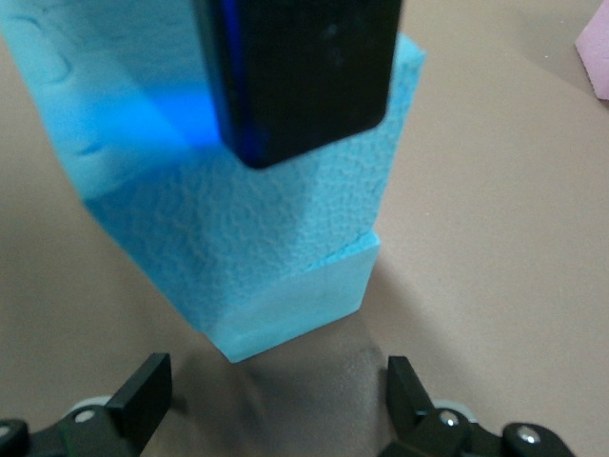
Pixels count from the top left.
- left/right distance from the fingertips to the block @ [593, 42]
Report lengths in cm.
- 20.3 cm to the right.
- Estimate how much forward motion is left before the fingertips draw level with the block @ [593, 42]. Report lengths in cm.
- 9.9 cm.
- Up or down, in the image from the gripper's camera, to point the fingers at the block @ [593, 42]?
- Up.
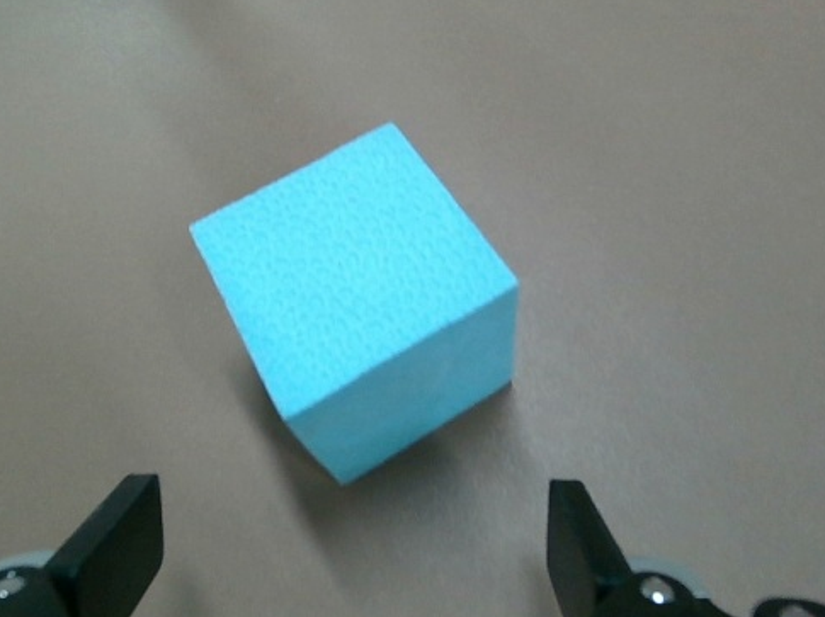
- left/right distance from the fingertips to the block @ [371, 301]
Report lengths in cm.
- 0.4 cm to the right.
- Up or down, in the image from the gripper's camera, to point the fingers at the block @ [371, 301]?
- Up.
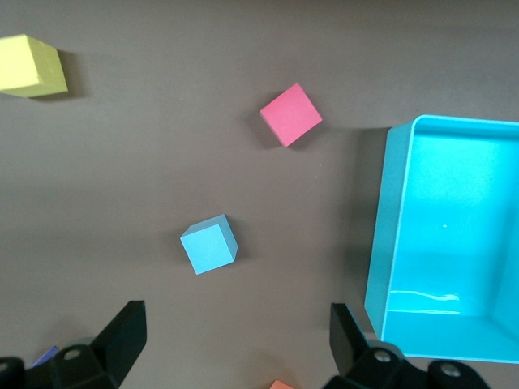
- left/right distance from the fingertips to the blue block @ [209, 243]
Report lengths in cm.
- 5.9 cm to the left.
